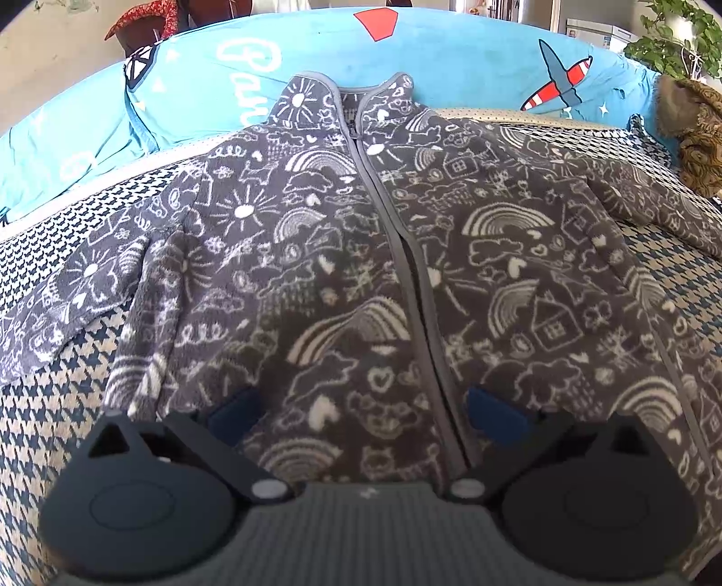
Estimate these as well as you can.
Q: In this picture, how far from the camera is the grey fleece jacket at (361, 271)?
A. 41 cm
B. 21 cm
A: B.
Q: Distance to the blue sheet at (451, 68) exceeds distance to point (423, 208) by how much?
A. 7 cm
B. 12 cm
C. 4 cm
D. 2 cm
A: B.
Q: please estimate depth for point (468, 69)
A. 174 cm
B. 378 cm
C. 80 cm
D. 37 cm
A: D.
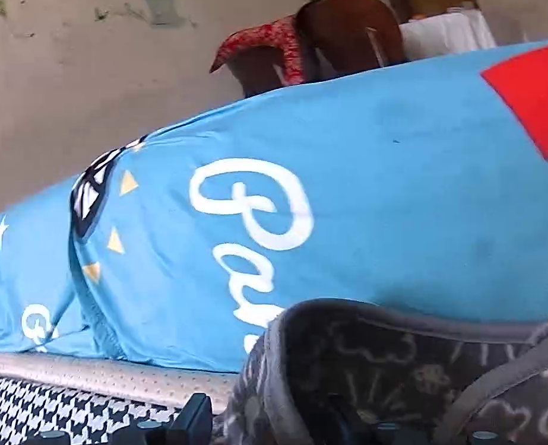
Q: In this picture, how far from the camera is point (124, 22)?
A. 94 cm
B. 470 cm
C. 161 cm
D. 275 cm
A: C.
Q: please estimate depth for point (108, 6)
A. 741 cm
B. 263 cm
C. 442 cm
D. 157 cm
A: D.
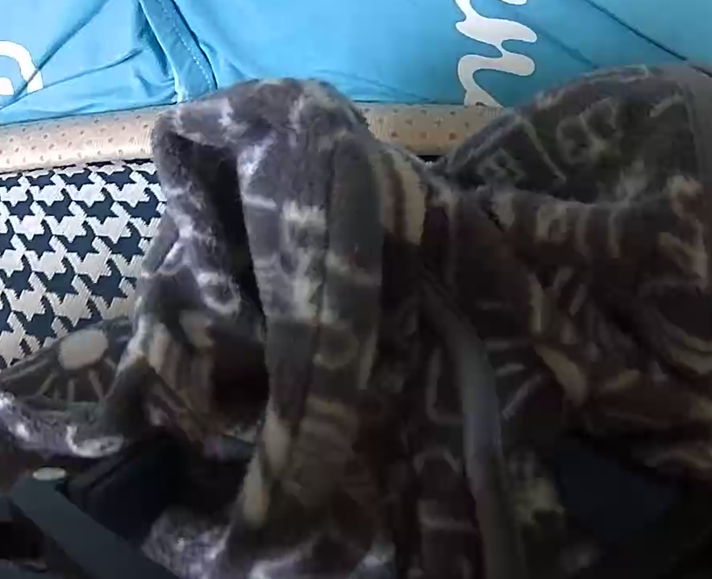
Q: In this picture, how far from the camera is the dark grey fleece garment at (522, 267)?
A. 18 cm
B. 30 cm
C. 48 cm
D. 11 cm
A: D.
Q: please estimate depth for point (81, 152)
A. 61 cm
B. 130 cm
C. 28 cm
D. 13 cm
A: C.
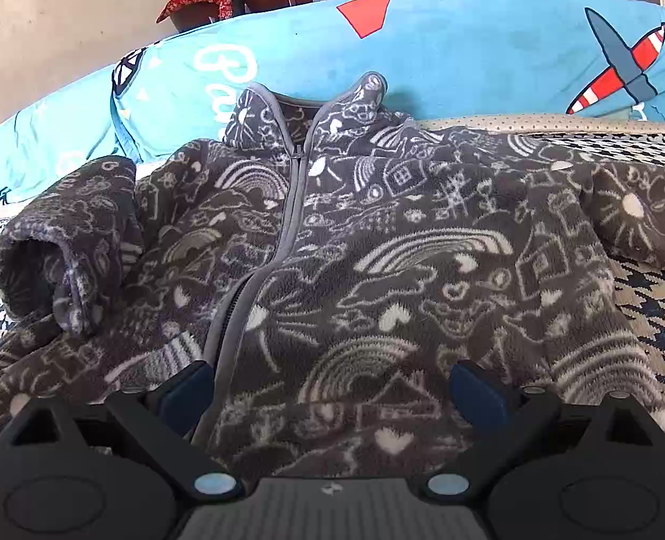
Q: In this picture, how far from the camera is the dark grey fleece jacket at (381, 246)?
A. 22 cm
B. 128 cm
C. 39 cm
D. 71 cm
A: A.
Q: please estimate depth for point (397, 243)
A. 22 cm
B. 16 cm
A: A.
